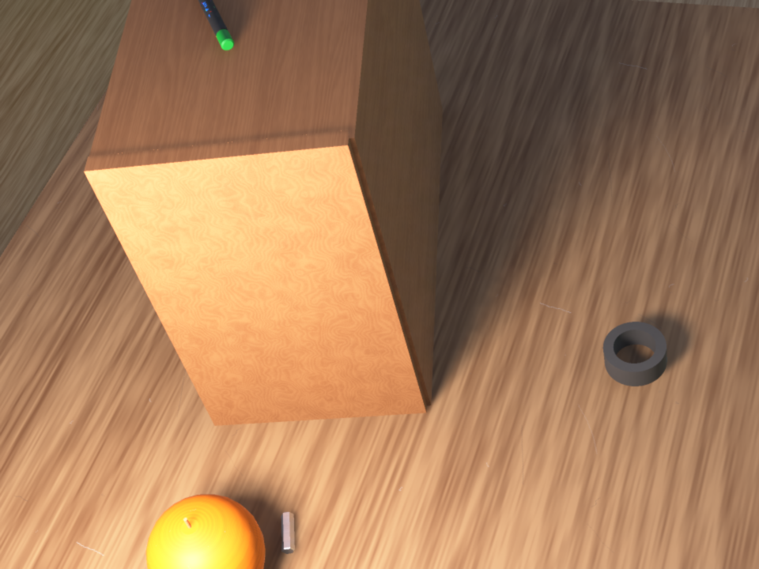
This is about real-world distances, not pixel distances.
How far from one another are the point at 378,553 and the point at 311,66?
1.157 feet

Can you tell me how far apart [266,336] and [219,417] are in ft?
0.391

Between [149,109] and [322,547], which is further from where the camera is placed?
[322,547]

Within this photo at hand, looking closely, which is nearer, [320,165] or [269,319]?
[320,165]

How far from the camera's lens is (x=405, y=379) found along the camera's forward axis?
1.005 meters

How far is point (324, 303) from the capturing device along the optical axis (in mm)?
940

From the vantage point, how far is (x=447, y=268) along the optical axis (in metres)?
1.128

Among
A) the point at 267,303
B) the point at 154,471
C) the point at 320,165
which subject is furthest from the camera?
the point at 154,471

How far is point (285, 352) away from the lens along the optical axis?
38.88 inches

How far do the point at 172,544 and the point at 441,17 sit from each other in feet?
2.117

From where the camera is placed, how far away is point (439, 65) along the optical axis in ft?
4.243

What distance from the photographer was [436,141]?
119.5cm

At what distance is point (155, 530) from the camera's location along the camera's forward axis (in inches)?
36.84

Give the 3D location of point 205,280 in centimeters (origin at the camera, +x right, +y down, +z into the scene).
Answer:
(-12.1, -0.2, 92.7)

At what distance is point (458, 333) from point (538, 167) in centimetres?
19.0

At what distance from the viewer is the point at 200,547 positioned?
0.912m

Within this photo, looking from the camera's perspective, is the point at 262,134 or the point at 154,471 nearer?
the point at 262,134

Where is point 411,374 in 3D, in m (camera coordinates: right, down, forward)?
(0.024, 0.068, 1.000)

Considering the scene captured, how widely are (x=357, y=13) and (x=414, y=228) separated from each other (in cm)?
19.6

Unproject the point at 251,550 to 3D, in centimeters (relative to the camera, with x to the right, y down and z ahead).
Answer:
(-8.9, 18.4, 92.7)

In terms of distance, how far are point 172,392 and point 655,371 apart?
0.389 m

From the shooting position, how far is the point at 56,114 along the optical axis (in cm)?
238.8

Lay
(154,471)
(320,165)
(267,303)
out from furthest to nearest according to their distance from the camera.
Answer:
(154,471), (267,303), (320,165)
